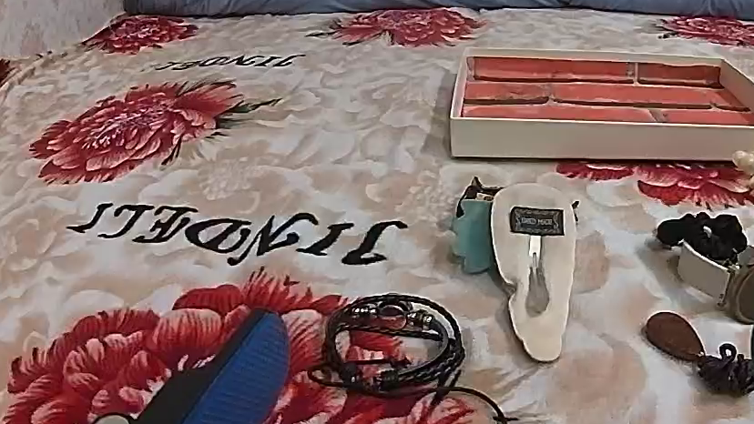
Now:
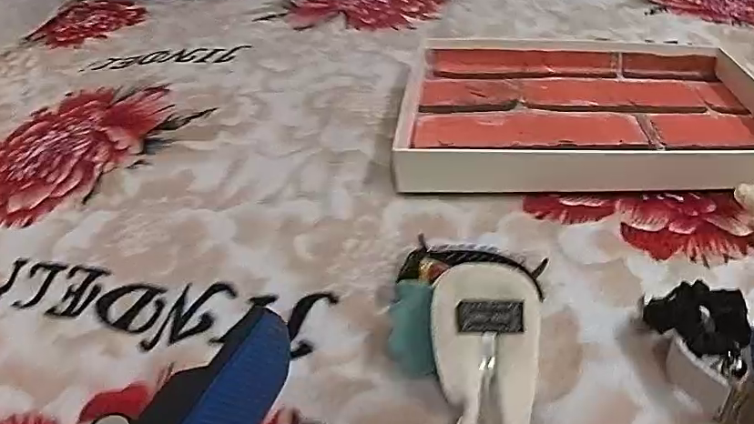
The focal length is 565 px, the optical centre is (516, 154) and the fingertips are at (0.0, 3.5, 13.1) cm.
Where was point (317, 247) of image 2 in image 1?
[385, 192]
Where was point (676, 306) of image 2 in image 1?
[684, 226]
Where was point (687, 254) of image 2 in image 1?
[694, 201]
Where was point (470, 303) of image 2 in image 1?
[521, 209]
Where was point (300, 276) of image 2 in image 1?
[371, 211]
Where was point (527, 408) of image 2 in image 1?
[567, 293]
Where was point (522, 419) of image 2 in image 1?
[563, 299]
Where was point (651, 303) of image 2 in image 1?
[664, 223]
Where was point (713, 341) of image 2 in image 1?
[715, 248]
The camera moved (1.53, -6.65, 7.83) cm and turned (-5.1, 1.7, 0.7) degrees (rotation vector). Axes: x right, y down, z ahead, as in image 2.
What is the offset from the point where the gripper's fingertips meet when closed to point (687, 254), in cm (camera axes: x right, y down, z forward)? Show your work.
In image 1: (694, 201)
Lens distortion: small
Without the rotation = (694, 201) rotated by (5.1, -1.7, -0.7) degrees = (675, 148)
Disparity in y = 148 − 254 = -106 px
Pixels from centre = 148 − 154 = -6 px
Depth = (focal length × move down − pixels from centre × move ahead) ÷ disparity = (565 × (-6.65) − (-6) × 7.83) ÷ (-106) = (-3757.25 − (-46.98)) ÷ (-106) = -3710.27 ÷ (-106) = 35.0 cm
Right of the camera ≈ 11.1 cm
Down from the camera ≈ 6.5 cm
From the fingertips = (right, down, depth) − fingertips = (11.1, 6.5, 35.0) − (0.0, 3.5, 13.1) = (11.1, 3.0, 21.9) cm
Would closing now pinch that exact spot? no
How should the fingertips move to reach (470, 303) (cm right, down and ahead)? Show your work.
In image 1: (521, 209)
Lens distortion: small
Without the rotation = (521, 209) rotated by (5.1, -1.7, -0.7) degrees = (505, 159)
Disparity in y = 159 − 303 = -144 px
Pixels from centre = 159 − 154 = 5 px
Depth = (focal length × move down − pixels from centre × move ahead) ÷ disparity = (565 × (-6.65) − 5 × 7.83) ÷ (-144) = (-3757.25 − 39.15) ÷ (-144) = -3796.4 ÷ (-144) = 26.4 cm
Right of the camera ≈ -2.2 cm
Down from the camera ≈ 7.2 cm
From the fingertips = (right, down, depth) − fingertips = (-2.2, 7.2, 26.4) − (0.0, 3.5, 13.1) = (-2.2, 3.7, 13.3) cm
Would closing now pinch that exact spot? no
